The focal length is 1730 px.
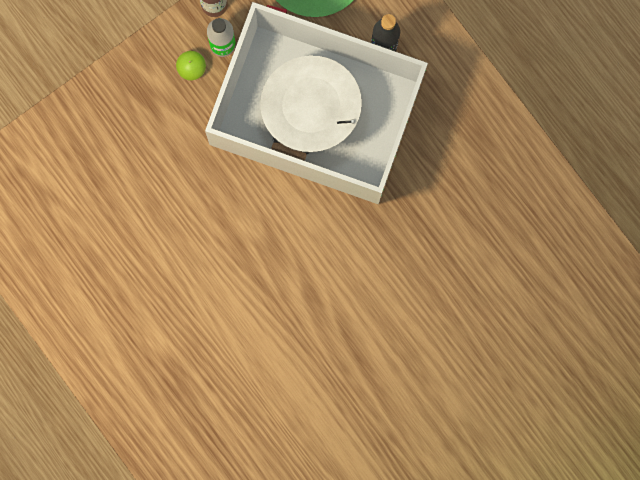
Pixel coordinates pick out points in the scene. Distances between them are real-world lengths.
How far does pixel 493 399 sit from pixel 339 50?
0.844 metres

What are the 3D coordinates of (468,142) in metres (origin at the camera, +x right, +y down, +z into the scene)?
(0.332, -0.218, 3.875)

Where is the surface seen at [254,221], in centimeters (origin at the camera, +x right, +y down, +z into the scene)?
(-14.6, -4.1, 385.0)

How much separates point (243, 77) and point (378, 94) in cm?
30.5

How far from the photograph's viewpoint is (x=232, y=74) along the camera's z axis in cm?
374.7

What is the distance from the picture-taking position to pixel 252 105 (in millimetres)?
3878

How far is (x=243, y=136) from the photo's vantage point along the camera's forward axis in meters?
3.870

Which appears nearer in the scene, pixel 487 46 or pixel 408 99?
pixel 408 99

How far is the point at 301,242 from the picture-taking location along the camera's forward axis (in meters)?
3.845

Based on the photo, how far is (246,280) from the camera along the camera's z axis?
12.577 feet

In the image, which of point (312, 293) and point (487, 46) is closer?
point (312, 293)

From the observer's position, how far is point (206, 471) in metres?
3.782

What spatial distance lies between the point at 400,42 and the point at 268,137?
1.208 feet

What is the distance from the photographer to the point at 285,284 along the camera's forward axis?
3833 mm

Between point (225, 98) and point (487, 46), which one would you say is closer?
point (225, 98)

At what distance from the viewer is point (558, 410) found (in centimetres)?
380.4

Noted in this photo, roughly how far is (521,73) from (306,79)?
1.060m
